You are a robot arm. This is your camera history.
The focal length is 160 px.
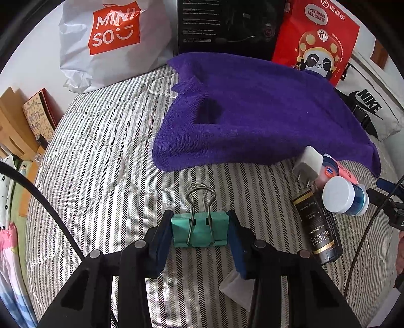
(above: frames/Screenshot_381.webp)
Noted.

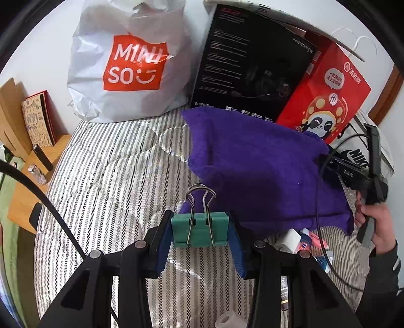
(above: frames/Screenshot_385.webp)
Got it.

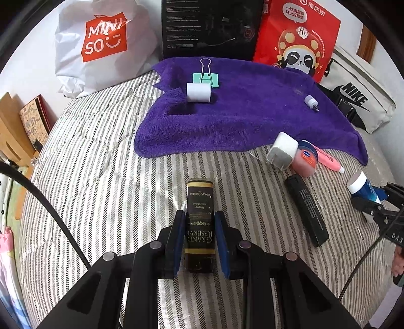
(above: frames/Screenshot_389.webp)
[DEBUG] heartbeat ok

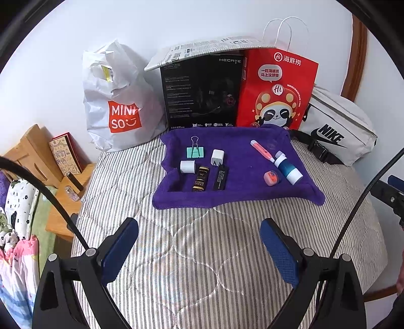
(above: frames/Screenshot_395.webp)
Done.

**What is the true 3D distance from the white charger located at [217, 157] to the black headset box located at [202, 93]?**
18.0 centimeters.

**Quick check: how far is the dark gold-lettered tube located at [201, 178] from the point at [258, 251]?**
19.2 centimeters.

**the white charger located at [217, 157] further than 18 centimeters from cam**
Yes.

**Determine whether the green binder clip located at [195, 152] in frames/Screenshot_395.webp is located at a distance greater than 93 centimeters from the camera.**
No.

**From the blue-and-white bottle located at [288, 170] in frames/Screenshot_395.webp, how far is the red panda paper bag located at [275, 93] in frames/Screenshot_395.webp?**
21.7 centimeters.

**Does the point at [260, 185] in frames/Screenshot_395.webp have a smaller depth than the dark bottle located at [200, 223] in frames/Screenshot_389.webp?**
No.

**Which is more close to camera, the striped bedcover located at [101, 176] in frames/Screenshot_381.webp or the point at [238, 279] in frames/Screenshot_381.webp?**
The point at [238, 279] in frames/Screenshot_381.webp.

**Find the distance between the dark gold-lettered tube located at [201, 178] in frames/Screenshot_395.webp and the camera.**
33.5 centimeters.

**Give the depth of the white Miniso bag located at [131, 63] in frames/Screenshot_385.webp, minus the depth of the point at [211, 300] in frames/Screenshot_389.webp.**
5.8 centimeters.

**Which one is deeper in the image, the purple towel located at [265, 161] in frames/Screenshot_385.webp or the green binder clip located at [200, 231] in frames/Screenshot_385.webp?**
The purple towel.

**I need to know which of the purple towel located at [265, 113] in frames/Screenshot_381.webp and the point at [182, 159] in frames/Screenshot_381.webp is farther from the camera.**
The purple towel located at [265, 113] in frames/Screenshot_381.webp.

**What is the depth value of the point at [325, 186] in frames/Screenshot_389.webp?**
14.8 centimeters.

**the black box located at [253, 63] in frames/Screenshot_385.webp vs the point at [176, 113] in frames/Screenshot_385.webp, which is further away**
The point at [176, 113] in frames/Screenshot_385.webp.

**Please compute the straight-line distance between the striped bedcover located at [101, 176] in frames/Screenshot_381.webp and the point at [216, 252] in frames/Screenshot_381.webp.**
13.3 centimeters.

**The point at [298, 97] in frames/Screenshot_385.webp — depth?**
25.4 centimeters.

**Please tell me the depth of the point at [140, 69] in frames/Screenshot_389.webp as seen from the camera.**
24.8 centimeters.

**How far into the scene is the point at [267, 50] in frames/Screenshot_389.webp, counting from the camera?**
24.1 centimeters.

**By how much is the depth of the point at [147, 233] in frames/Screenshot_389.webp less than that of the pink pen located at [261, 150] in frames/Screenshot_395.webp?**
27.0 centimeters.

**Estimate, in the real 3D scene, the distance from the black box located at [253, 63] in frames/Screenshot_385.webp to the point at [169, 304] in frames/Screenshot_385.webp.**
38.0 centimeters.

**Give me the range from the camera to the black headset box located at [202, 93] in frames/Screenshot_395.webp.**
37.3 centimeters.

